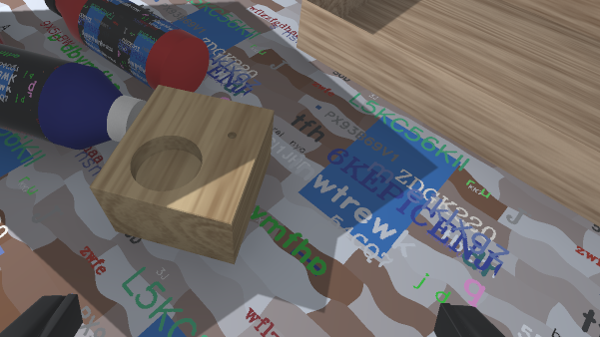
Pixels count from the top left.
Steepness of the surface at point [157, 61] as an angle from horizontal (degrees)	50 degrees
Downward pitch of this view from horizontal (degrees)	53 degrees
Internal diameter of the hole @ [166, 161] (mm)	37 mm
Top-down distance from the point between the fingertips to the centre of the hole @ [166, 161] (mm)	106 mm
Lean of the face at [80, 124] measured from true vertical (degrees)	21 degrees
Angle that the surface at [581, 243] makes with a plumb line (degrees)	90 degrees
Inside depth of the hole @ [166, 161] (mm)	13 mm
